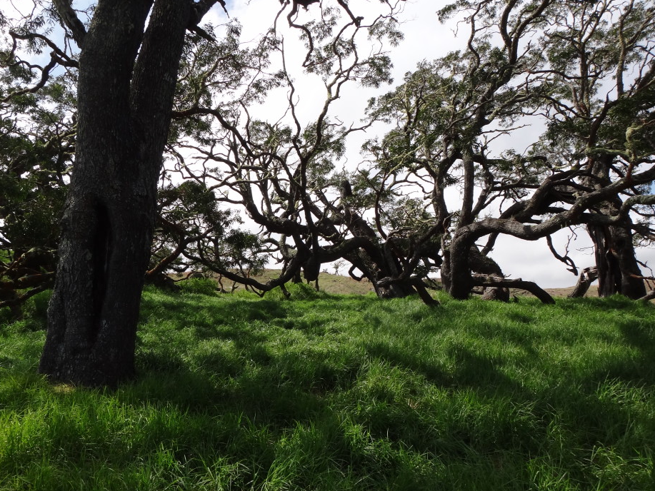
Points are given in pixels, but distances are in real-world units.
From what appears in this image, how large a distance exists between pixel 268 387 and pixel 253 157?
864 cm

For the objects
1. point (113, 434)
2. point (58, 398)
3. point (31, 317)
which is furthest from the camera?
point (31, 317)

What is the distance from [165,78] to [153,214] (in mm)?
1416

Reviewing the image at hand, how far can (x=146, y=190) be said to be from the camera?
364cm

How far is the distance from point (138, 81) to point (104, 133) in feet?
2.23

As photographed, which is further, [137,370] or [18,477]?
[137,370]

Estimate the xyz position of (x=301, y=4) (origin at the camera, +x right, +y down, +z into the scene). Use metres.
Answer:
(-0.42, -3.81, 5.90)

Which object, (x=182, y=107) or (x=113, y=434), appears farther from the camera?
(x=182, y=107)

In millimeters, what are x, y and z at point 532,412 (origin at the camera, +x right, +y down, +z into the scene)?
(1476, 1207, 2801)

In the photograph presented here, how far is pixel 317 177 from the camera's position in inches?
504

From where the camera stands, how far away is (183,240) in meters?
7.62

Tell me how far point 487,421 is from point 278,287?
1126 centimetres

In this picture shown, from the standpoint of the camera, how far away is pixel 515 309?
6.82 metres

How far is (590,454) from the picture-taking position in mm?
2386

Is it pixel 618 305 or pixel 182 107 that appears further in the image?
pixel 182 107

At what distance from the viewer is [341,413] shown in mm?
2743

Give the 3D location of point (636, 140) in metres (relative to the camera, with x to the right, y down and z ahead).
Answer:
(5.52, -1.89, 6.91)

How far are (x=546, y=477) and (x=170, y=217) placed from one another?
25.3 ft

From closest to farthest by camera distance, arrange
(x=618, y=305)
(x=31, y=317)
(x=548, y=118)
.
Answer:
(x=31, y=317), (x=618, y=305), (x=548, y=118)

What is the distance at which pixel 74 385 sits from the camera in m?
3.19

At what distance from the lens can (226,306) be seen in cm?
815

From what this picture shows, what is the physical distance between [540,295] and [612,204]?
4.19m

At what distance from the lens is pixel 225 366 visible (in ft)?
12.7
